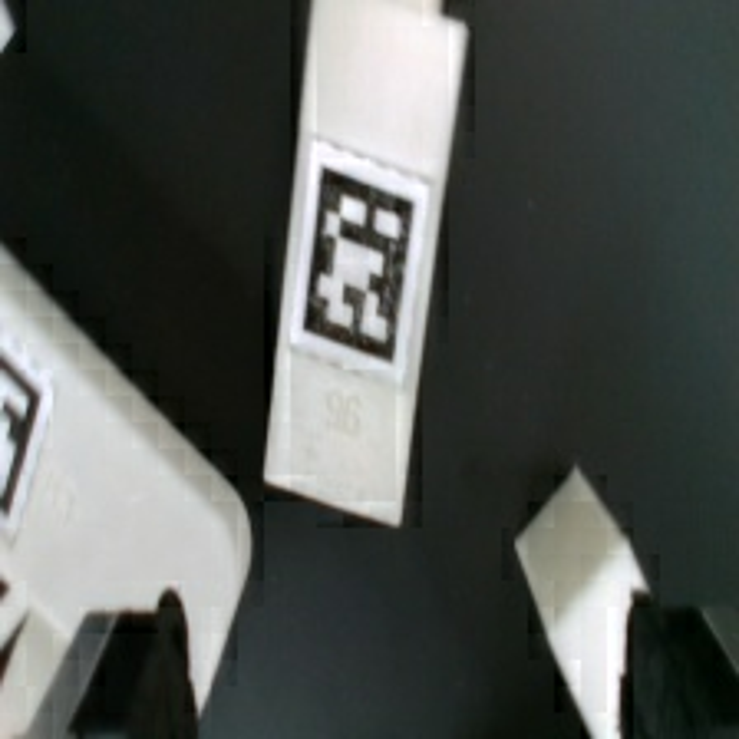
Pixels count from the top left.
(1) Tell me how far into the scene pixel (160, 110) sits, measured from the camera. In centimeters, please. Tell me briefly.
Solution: The camera is separated from pixel (160, 110) by 13.6 centimeters.
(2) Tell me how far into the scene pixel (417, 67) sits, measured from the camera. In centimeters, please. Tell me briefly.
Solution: The camera is separated from pixel (417, 67) by 10.4 centimeters.
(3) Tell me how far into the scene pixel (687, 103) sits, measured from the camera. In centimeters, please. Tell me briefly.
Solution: The camera is separated from pixel (687, 103) by 13.2 centimeters.
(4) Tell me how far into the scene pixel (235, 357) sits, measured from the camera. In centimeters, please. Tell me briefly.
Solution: The camera is separated from pixel (235, 357) by 14.2 centimeters.
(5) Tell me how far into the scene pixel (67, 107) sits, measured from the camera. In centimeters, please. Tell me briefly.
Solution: The camera is separated from pixel (67, 107) by 13.7 centimeters.
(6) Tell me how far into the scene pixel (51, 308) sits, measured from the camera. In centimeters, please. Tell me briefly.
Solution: The camera is separated from pixel (51, 308) by 12.8 centimeters.
